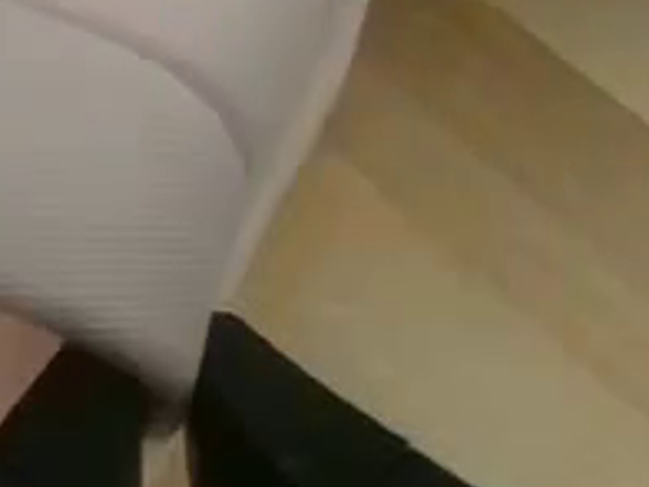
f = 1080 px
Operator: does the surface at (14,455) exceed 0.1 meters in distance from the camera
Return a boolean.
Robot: false
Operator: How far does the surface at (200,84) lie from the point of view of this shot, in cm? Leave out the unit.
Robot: 9.5
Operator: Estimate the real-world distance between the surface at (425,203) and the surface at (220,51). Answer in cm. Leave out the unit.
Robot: 10.8
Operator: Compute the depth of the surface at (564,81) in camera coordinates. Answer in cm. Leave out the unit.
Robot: 21.3
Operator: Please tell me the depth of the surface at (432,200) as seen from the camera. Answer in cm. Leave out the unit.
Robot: 20.0
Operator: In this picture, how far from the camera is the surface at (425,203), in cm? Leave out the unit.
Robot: 20.0
